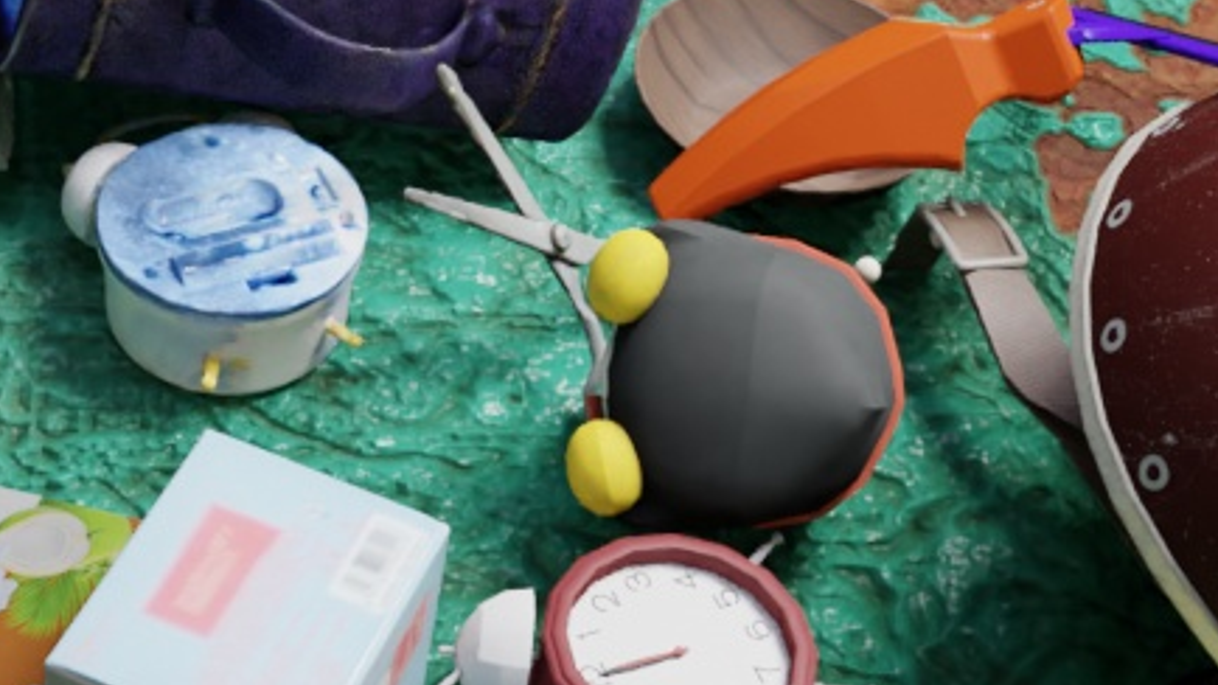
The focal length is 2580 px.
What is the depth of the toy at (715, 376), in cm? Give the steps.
Edges: (574, 429), (894, 429)
True size ≈ 10.3 cm
Size in the image = 894 - 574 = 320 px
Distance from the camera = focal length · true size / size in the image = 2580 · 10.3 / 320 = 83.0 cm
